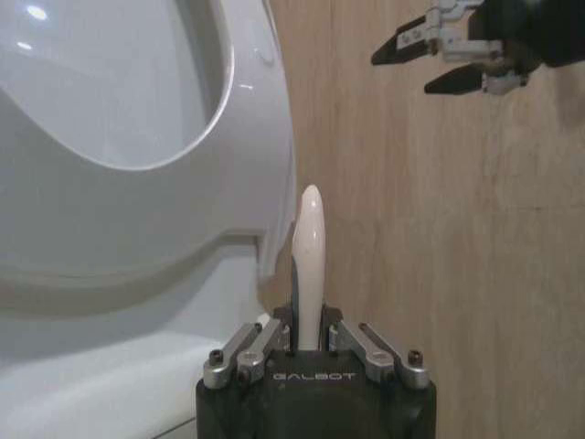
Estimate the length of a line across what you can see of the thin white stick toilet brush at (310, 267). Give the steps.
Physical span: about 1.9 cm
Edge pixels: (293, 267), (324, 267)
Span in the image = 324 - 293 = 31 px
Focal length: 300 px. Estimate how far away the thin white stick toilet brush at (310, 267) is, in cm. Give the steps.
Depth = focal length * physical span / span in the image = 300 * 1.9 / 31 = 18.4 cm
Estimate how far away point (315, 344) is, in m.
0.17
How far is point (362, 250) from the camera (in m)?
0.62
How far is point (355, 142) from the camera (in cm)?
64.0
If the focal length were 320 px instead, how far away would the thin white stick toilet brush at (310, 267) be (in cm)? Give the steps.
Depth = focal length * physical span / span in the image = 320 * 1.9 / 31 = 19.6 cm
